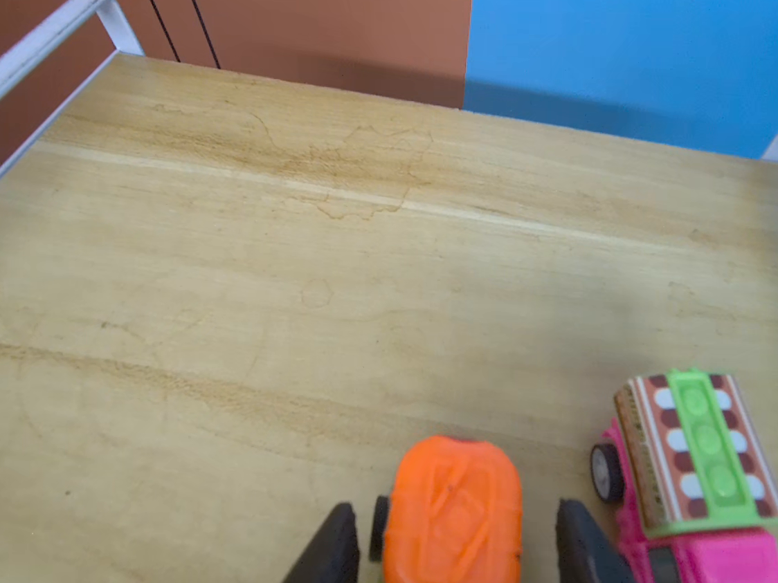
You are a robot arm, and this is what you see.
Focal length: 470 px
Operator: Shift needed to aim at the pink truck at <700, 503>, excluding any forward motion?
Robot: Shift it 4.6 centimetres right and 0.8 centimetres up.
Operator: Say the depth of the pink truck at <700, 503>.
Robot: I'd estimate 9.1 centimetres.
Operator: Checking: how far is the orange-and-green truck at <451, 532> from my camera right now?
Robot: 8.2 centimetres.
Operator: Give the horizontal offset in the image from the fingertips to the orange-and-green truck at <451, 532>.
Robot: Best guess: 0.2 centimetres left.
